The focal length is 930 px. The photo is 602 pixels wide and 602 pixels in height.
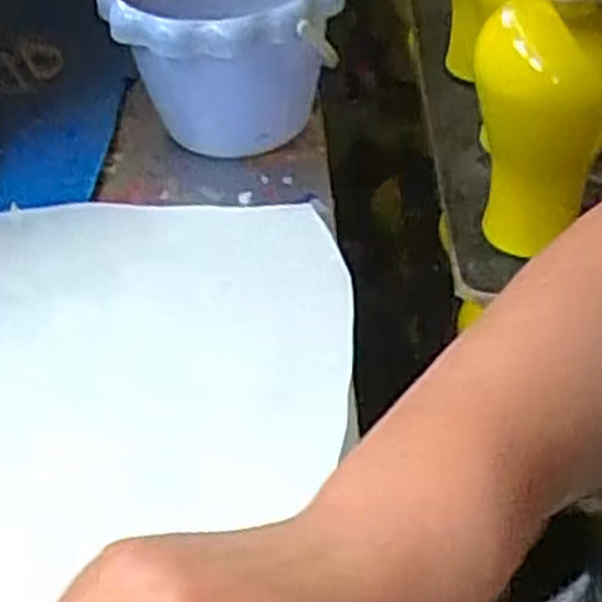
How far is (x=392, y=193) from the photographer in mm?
1285

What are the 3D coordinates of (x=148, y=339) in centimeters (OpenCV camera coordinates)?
(-8.9, 2.2, 54.3)

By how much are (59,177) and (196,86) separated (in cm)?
13.5

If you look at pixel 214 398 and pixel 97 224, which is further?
pixel 97 224

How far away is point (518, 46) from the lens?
0.59 meters

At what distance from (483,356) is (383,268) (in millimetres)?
1078

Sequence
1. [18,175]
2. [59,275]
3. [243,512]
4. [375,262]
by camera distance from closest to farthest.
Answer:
[243,512]
[59,275]
[18,175]
[375,262]

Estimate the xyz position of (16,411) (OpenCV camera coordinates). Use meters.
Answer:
(-0.160, 0.062, 0.520)

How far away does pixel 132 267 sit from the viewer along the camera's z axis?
0.58 meters

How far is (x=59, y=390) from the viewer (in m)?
0.53

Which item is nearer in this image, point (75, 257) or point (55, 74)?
point (75, 257)

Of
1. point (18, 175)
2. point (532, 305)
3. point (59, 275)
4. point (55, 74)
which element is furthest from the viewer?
point (55, 74)

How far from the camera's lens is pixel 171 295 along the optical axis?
0.56m

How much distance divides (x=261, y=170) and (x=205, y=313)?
13.8 cm

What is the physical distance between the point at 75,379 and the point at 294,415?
128mm

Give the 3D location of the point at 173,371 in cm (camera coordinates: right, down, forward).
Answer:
(-7.3, 4.1, 53.4)

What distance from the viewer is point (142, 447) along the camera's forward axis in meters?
0.51

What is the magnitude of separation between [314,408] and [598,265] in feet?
0.71

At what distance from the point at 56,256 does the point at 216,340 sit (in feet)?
0.40

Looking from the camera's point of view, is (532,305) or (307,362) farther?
(307,362)

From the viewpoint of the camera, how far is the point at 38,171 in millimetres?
688

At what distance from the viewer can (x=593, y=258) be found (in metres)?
0.34

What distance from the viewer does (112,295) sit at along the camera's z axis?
0.56 meters
